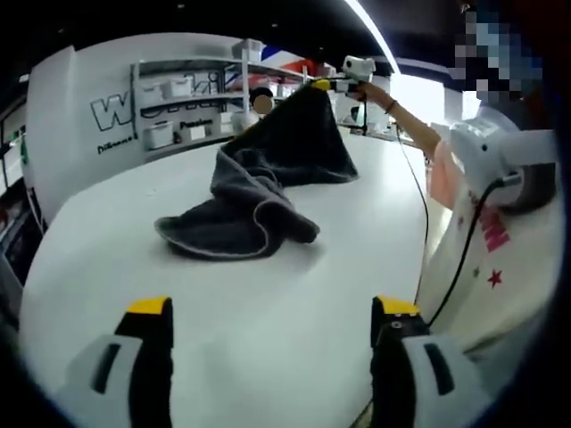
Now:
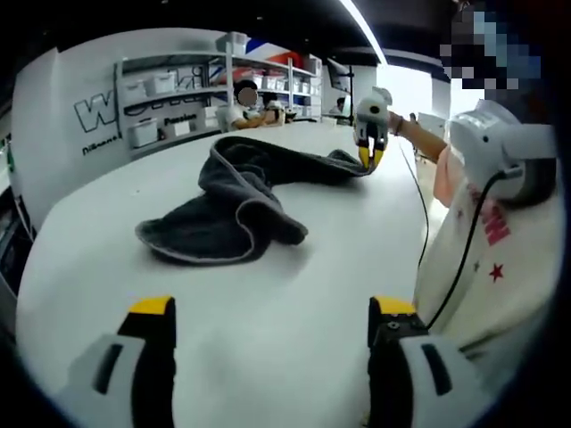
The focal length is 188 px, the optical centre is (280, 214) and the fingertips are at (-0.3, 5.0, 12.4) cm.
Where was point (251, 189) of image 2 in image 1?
[265, 191]
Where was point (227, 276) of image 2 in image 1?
[241, 272]
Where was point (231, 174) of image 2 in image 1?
[245, 176]
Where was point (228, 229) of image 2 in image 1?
[244, 227]
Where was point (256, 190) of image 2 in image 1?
[270, 191]
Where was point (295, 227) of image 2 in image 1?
[309, 227]
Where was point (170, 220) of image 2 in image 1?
[188, 217]
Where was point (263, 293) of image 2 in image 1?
[275, 287]
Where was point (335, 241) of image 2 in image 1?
[345, 240]
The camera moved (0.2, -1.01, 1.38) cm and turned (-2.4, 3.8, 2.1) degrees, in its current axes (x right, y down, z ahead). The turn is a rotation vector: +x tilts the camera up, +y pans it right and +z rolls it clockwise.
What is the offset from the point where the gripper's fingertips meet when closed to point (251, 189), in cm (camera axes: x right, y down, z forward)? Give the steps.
Match in image 1: (265, 191)
Lens distortion: small
Without the rotation = (265, 191) rotated by (2.4, -3.8, -2.1) degrees = (251, 184)
Disparity in y = 184 − 189 = -5 px, too small to triangulate
Depth ≈ 27.3 cm
Right of the camera = (x − centre x) × depth / focal length = (251 − 280) × 27.3 / 188 = -4.2 cm
Down from the camera = (y − centre y) × depth / focal length = (189 − 214) × 27.3 / 188 = -3.6 cm
Offset = (right, down, depth) − fingertips = (-4.2, -3.6, 27.3) − (-0.3, 5.0, 12.4) = (-3.9, -8.6, 14.9) cm
Is that point where the fingertips would close? no
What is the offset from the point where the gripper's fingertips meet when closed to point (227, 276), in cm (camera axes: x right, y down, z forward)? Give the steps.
Match in image 1: (241, 272)
Lens distortion: too large to triangulate
Depth ≈ 19.7 cm
Right of the camera ≈ -5.9 cm
Down from the camera ≈ 7.0 cm
Offset = (right, down, depth) − fingertips = (-5.9, 7.0, 19.7) − (-0.3, 5.0, 12.4) = (-5.6, 2.0, 7.3) cm
Is that point where the fingertips would close? no
